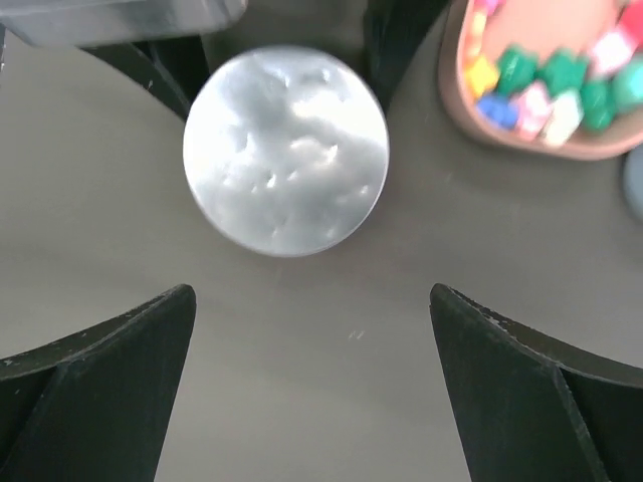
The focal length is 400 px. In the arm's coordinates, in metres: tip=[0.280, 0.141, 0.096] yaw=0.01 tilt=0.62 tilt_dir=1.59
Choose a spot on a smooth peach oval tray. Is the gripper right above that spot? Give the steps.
Smooth peach oval tray: pixel (541, 25)
Going straight down, the gripper lands at: (315, 241)
Error right in the image: about 0.112 m
Error up in the image: about 0.115 m
Image right, in the arm's axes = (cos(yaw), sin(yaw)) = (cos(0.01), sin(0.01)) = (1.000, 0.010)
Image up, in the arm's axes = (-sin(yaw), cos(yaw)) = (-0.010, 1.000)
Move = error right * image right + error up * image up = 0.112 * (1.000, 0.010) + 0.115 * (-0.010, 1.000) = (0.111, 0.116) m
Target = tip + move = (0.280, 0.141) + (0.111, 0.116) = (0.391, 0.257) m
Distance to move = sqrt(0.111^2 + 0.116^2) = 0.161 m
Lined up (within 0.02 m)? 0.161 >= 0.02, so no
